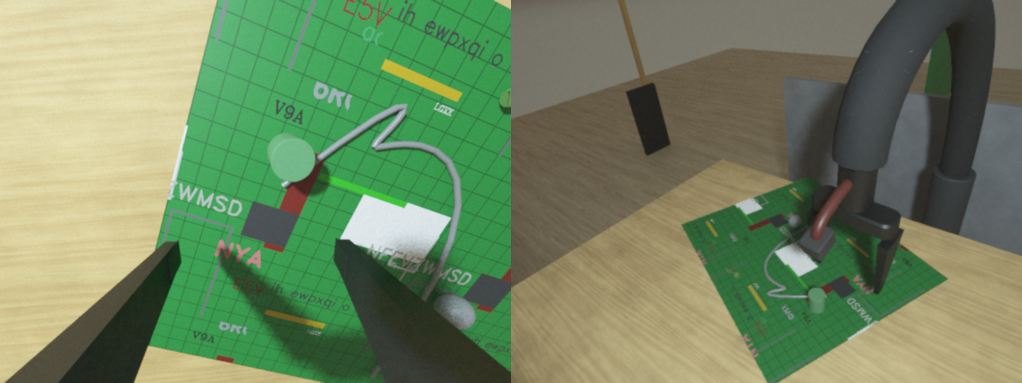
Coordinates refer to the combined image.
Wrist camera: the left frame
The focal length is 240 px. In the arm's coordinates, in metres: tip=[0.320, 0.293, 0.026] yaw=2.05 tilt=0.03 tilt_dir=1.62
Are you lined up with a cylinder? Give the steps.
Cylinder: at (290, 157)
Going straight down, the gripper lands at: (255, 220)
Error right in the picture ≈ 0.020 m
Error up in the picture ≈ 0.054 m
Picture right, in the arm's axes = (cos(yaw), sin(yaw)) = (cos(2.05), sin(2.05)) = (-0.461, 0.887)
Picture up, in the arm's axes = (-sin(yaw), cos(yaw)) = (-0.887, -0.461)
Move = error right · picture right + error up · picture up = 0.020 · (-0.461, 0.887) + 0.054 · (-0.887, -0.461) = (-0.057, -0.007) m
Goal = tip + move = (0.320, 0.293) + (-0.057, -0.007) = (0.263, 0.286) m
Length of the move = √((-0.057)² + (-0.007)²) = 0.057 m
Lined up (within 0.02 m)? 0.057 ≥ 0.02, so no
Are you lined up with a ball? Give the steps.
Ball: at (455, 310)
Going straight down, the gripper lands at: (255, 220)
Error right in the picture ≈ 0.159 m
Error up in the picture ≈ -0.074 m
Picture right, in the arm's axes = (cos(yaw), sin(yaw)) = (cos(2.05), sin(2.05)) = (-0.461, 0.887)
Picture up, in the arm's axes = (-sin(yaw), cos(yaw)) = (-0.887, -0.461)
Move = error right · picture right + error up · picture up = 0.159 · (-0.461, 0.887) + (-0.074) · (-0.887, -0.461) = (-0.008, 0.175) m
Goal = tip + move = (0.320, 0.293) + (-0.008, 0.175) = (0.312, 0.468) m
Length of the move = √((-0.008)² + 0.175²) = 0.175 m
Lined up (within 0.02 m)? 0.175 ≥ 0.02, so no
